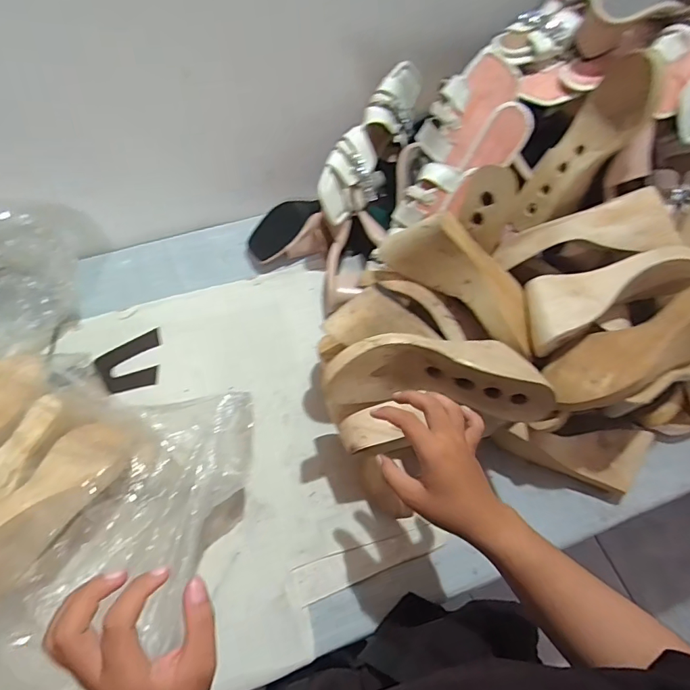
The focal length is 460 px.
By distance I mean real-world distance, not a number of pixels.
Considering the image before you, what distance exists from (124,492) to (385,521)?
303 millimetres

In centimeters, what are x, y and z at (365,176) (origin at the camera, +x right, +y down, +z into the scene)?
(3.1, -25.1, 69.4)

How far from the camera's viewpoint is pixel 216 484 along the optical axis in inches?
19.62

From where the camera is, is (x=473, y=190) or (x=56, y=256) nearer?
(x=473, y=190)

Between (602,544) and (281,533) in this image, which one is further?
(602,544)

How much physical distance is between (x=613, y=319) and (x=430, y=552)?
0.371 meters

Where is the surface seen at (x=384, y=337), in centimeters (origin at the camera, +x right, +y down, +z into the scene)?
(4.2, -0.8, 48.5)

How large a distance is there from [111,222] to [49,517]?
1.661ft

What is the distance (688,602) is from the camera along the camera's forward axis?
1.181 metres

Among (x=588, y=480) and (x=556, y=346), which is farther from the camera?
(x=588, y=480)

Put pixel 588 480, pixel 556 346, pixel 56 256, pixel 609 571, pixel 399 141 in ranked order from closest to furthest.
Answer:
pixel 556 346, pixel 588 480, pixel 56 256, pixel 399 141, pixel 609 571

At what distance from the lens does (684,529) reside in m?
1.310

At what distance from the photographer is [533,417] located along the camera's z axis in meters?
0.479

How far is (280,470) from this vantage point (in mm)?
603

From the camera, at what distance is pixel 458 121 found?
23.29 inches

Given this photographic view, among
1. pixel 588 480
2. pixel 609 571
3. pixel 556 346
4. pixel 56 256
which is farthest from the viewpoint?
pixel 609 571

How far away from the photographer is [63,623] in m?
0.259

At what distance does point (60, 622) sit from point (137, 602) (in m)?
0.042

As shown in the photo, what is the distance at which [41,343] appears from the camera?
713 millimetres

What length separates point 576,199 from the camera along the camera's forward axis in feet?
2.073

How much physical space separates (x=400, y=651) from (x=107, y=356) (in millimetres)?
555

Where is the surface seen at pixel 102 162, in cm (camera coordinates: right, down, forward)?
(-38.2, -28.6, 73.5)

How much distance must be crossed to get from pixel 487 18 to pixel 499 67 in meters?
0.218
